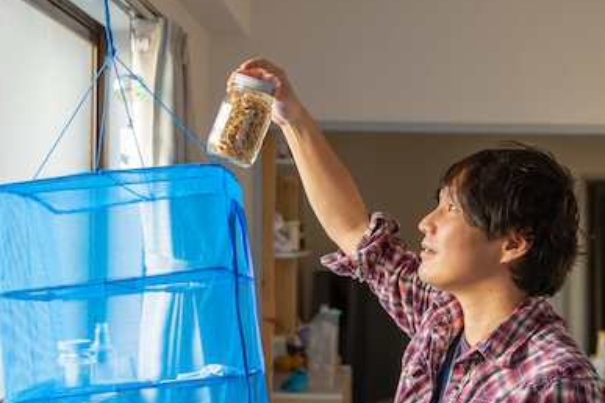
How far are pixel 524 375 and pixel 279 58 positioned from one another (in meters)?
2.34

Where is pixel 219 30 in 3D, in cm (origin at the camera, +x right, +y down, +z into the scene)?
(-35, -72, 314)

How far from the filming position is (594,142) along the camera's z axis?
182 inches

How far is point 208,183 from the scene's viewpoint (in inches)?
56.7

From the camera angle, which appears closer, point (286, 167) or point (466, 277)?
point (466, 277)

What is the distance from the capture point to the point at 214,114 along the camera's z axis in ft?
10.4

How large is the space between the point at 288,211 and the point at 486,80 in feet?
3.72

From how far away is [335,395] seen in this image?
321cm

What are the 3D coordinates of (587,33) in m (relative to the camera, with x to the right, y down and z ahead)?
(1.24, -0.73, 3.21)

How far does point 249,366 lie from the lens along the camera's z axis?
141cm

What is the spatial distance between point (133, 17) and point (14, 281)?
3.60 ft

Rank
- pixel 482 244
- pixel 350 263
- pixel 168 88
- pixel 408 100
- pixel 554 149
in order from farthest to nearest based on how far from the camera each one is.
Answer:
pixel 554 149
pixel 408 100
pixel 168 88
pixel 350 263
pixel 482 244

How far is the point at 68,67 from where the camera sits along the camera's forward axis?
7.32ft

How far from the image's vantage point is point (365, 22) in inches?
127

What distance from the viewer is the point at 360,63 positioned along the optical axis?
10.6ft

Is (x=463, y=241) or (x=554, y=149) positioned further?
(x=554, y=149)

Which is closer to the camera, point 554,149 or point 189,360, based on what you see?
point 189,360

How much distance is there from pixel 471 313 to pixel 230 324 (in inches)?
17.6

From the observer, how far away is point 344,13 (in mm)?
3234

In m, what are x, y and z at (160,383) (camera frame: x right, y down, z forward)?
(-0.27, 0.35, 1.42)

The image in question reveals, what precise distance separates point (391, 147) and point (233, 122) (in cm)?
291

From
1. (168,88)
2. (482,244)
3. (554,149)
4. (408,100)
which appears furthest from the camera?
(554,149)

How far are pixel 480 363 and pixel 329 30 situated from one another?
226 cm
